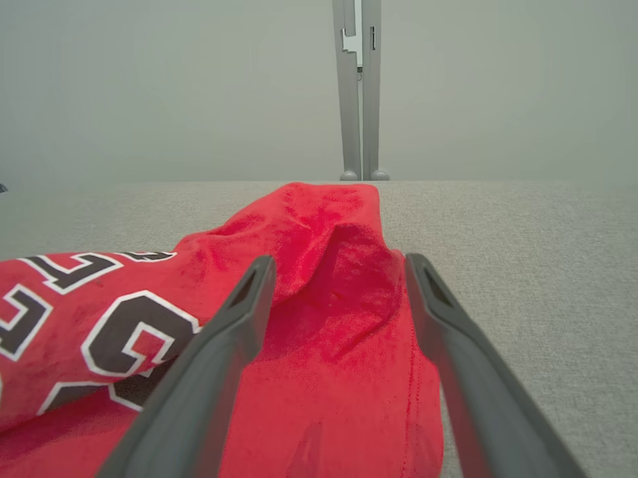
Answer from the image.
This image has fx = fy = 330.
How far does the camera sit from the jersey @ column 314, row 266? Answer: approx. 18.8 cm
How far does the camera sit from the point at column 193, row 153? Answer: approx. 73.6 cm
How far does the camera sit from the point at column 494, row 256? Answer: approx. 26.4 cm
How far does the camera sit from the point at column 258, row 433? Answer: approx. 15.3 cm
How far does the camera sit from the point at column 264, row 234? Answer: approx. 19.4 cm
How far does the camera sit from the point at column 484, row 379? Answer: approx. 6.6 cm
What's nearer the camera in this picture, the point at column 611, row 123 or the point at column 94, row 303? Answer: the point at column 94, row 303
